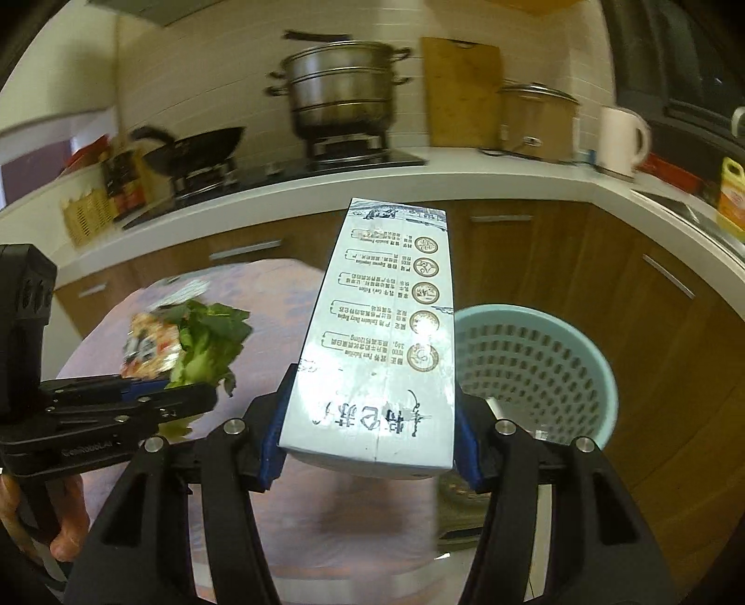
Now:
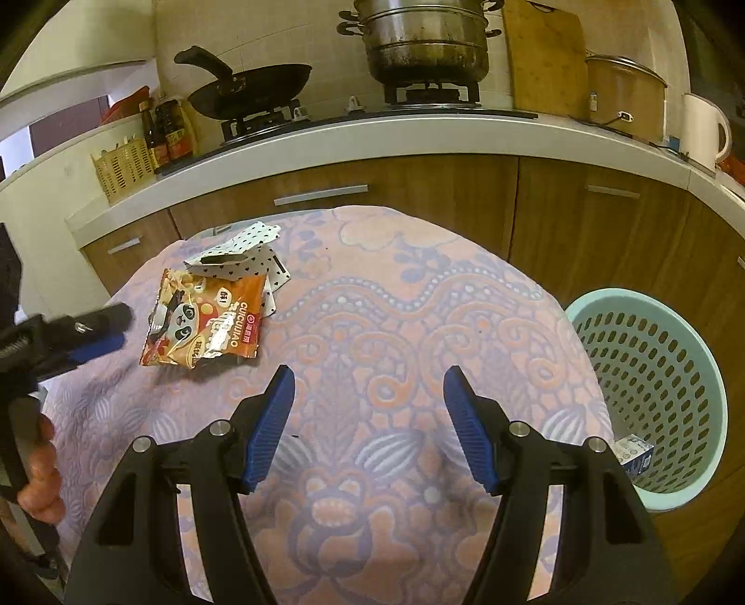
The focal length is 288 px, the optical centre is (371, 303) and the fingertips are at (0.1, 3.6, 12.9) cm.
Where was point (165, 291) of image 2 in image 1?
[135, 329]
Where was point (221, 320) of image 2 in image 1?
[173, 347]
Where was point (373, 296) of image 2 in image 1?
[269, 329]
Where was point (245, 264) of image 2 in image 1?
[186, 310]
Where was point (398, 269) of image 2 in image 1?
[288, 308]
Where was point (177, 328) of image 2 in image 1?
[144, 353]
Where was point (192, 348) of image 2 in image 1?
[154, 365]
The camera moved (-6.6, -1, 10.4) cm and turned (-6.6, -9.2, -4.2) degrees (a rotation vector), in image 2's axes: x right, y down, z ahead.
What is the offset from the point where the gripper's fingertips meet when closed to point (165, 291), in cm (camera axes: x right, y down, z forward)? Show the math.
Same point in image 1: (135, 329)
Lens distortion: too large to triangulate
Depth ≈ 19.0 cm
Right of the camera ≈ -16.8 cm
Down from the camera ≈ -1.0 cm
From the fingertips = (right, down, depth) - fingertips = (-16.8, -1.0, 19.0) - (0.1, 3.6, 12.9) = (-16.9, -4.6, 6.1) cm
Between the fingers? no
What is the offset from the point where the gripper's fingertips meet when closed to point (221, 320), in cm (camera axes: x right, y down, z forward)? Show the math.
Same point in image 1: (173, 347)
Lens distortion: too large to triangulate
Depth ≈ 19.0 cm
Right of the camera ≈ -11.0 cm
Down from the camera ≈ 1.2 cm
From the fingertips = (right, down, depth) - fingertips = (-11.0, 1.2, 19.0) - (0.1, 3.6, 12.9) = (-11.1, -2.4, 6.1) cm
Between the fingers? no
